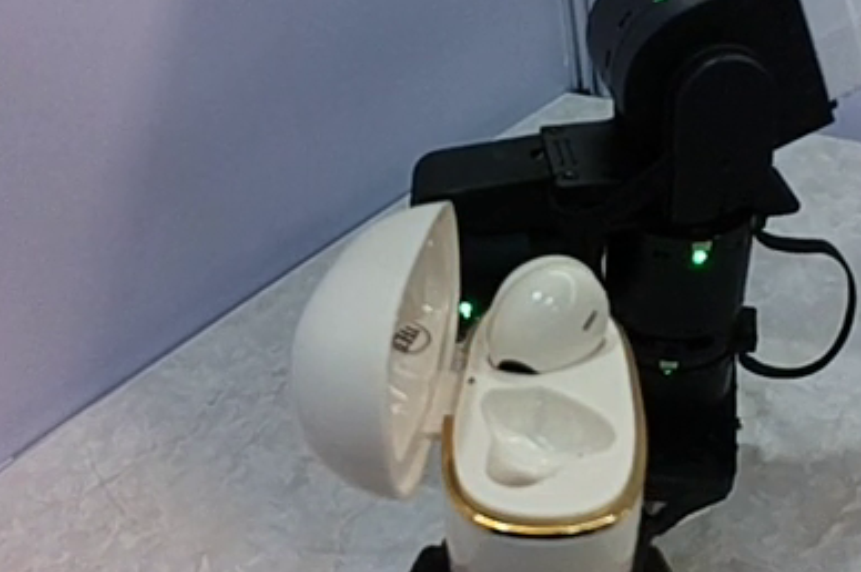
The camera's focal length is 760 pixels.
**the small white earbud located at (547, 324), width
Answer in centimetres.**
1.5 centimetres

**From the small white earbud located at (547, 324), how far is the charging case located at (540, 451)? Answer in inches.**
0.7 inches

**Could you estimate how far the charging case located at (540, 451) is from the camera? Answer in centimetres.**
7.9 centimetres

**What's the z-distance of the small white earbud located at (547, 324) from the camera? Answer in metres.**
0.092 metres

